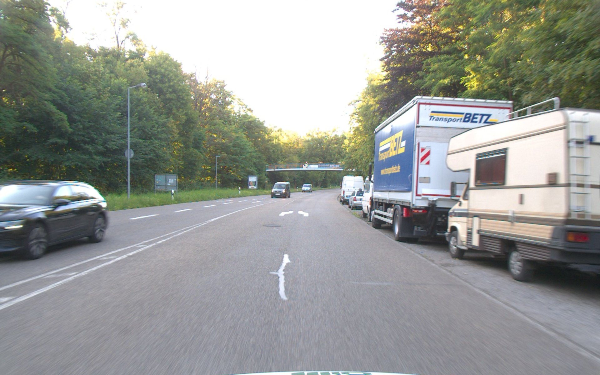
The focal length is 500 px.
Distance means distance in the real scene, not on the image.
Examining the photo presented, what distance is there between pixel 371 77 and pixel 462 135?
38.6 m

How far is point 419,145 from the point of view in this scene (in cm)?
1334

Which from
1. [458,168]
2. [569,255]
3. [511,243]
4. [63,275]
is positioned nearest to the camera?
[569,255]

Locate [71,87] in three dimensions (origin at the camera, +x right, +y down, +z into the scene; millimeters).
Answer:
(-15851, -6243, 34281)

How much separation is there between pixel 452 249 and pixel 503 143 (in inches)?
134

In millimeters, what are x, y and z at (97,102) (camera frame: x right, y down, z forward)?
(-15624, -5852, 37918)

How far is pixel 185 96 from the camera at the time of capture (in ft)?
191

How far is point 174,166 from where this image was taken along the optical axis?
57342 millimetres

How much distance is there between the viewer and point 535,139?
8.35 m

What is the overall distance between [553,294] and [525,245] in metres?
0.99

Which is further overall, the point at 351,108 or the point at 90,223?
the point at 351,108

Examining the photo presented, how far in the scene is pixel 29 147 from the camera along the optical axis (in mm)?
33370

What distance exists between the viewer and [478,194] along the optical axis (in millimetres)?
10377

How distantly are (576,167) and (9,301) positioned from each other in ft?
25.8

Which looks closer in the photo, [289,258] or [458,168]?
[289,258]

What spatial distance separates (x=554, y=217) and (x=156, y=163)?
44.7 metres

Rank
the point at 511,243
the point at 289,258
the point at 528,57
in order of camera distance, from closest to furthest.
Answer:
the point at 511,243 → the point at 289,258 → the point at 528,57

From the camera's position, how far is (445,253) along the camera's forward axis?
1255 centimetres

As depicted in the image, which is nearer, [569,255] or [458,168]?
[569,255]

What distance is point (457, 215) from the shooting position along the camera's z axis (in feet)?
39.1

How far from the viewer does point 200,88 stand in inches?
2857

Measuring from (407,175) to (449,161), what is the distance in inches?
77.2

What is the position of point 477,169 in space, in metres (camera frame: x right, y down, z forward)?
(3.62, -0.30, 10.54)
